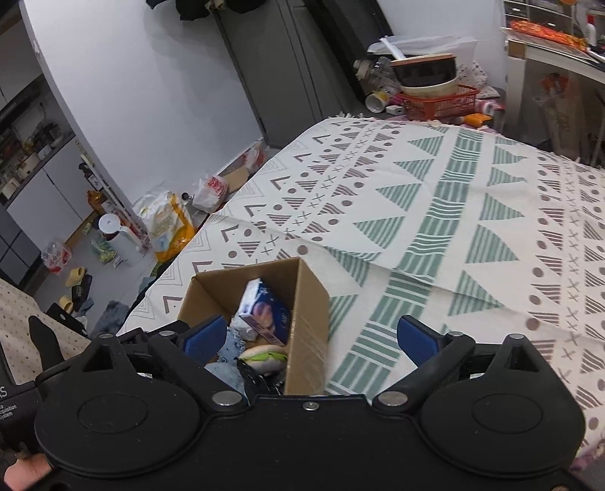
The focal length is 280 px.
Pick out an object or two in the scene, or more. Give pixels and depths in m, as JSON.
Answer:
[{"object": "tissue pack", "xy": [267, 312], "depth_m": 0.297}, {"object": "woven cloth", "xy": [435, 212], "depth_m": 0.390}]

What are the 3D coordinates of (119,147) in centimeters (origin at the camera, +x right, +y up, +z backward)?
(-86.3, 45.5, -99.8)

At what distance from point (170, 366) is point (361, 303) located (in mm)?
288

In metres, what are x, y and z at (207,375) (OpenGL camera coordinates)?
(-0.027, -0.033, -0.064)

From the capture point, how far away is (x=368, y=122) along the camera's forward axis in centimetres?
61.8

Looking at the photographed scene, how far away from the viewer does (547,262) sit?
0.273 metres

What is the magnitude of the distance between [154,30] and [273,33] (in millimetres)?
586

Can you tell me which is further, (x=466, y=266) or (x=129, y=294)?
(x=129, y=294)

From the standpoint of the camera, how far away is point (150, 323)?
0.414 metres

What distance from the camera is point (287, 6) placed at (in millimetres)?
880

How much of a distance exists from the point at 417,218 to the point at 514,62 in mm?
390

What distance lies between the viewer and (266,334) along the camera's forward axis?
295 millimetres

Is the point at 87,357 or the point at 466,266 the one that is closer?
the point at 87,357

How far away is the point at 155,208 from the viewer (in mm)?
1086

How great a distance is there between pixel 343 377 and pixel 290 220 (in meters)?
0.287

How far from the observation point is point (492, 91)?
647 millimetres

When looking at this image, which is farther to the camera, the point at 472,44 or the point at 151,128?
the point at 151,128

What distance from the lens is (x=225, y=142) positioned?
1.462m
